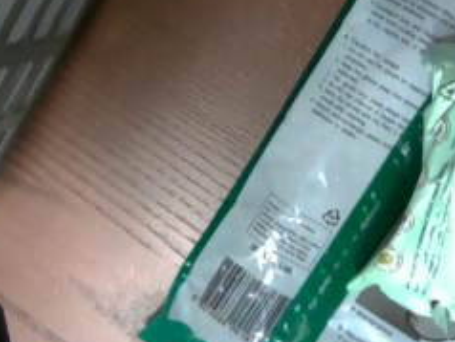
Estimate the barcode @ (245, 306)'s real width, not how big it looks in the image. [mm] 36 millimeters
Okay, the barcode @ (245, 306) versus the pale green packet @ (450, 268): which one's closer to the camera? the pale green packet
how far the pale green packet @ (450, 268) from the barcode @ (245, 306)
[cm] 10.1 centimeters
